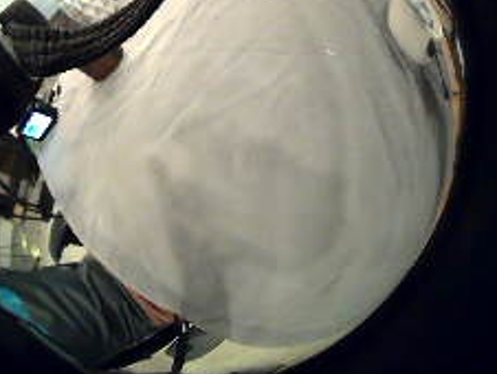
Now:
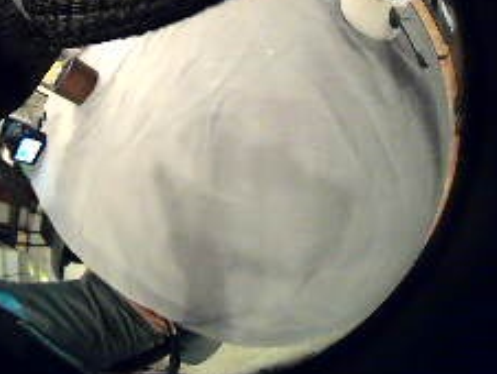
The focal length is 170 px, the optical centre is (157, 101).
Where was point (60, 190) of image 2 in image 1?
[67, 171]
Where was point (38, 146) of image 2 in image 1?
[48, 122]
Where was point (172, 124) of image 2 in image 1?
[215, 116]
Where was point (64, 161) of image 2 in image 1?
[77, 142]
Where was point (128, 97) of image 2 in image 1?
[160, 80]
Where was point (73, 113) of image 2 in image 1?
[92, 90]
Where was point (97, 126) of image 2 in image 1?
[119, 109]
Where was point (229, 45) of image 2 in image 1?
[283, 38]
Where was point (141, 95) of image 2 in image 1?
[177, 79]
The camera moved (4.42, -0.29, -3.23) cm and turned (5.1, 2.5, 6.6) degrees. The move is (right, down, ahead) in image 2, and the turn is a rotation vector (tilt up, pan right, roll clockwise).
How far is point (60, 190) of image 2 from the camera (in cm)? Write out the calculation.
In image 1: (67, 171)
Lens distortion: too large to triangulate
Depth by eye: about 32.0 cm
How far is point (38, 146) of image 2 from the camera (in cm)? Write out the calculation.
In image 1: (48, 122)
Lens distortion: too large to triangulate
Depth by eye: about 48.0 cm
